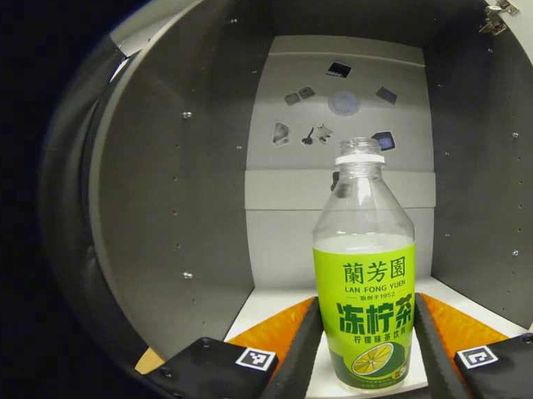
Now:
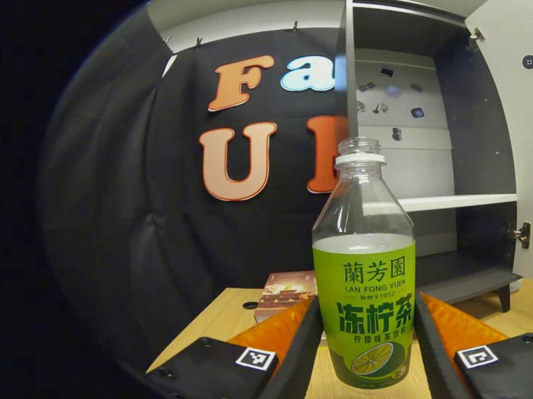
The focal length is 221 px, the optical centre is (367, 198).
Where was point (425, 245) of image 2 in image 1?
hidden
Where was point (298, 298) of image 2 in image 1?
hidden
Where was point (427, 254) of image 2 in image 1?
hidden
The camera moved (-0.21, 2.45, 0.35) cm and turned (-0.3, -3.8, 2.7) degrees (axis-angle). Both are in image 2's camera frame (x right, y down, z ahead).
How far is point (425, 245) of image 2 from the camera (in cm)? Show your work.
Same point in image 1: hidden, so can't triangulate
Depth ≈ 22.4 cm
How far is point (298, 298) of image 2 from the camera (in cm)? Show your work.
Same point in image 1: hidden, so can't triangulate
Depth ≈ 14.4 cm
